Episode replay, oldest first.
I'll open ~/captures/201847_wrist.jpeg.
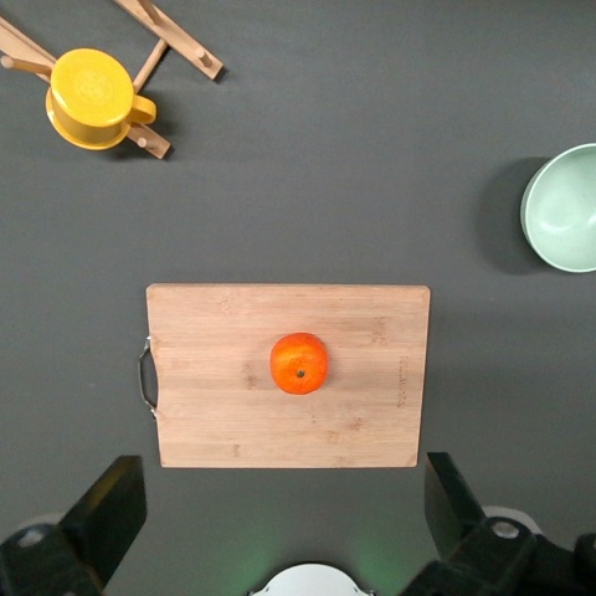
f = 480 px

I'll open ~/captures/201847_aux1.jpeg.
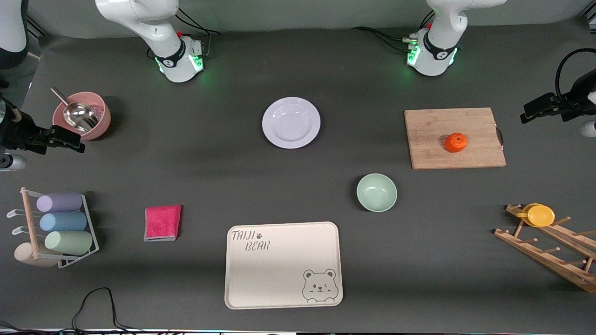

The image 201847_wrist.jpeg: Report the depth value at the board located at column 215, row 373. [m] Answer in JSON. {"answer_m": 0.586}
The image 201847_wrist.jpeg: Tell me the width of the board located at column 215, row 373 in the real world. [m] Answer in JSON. {"answer_m": 0.326}
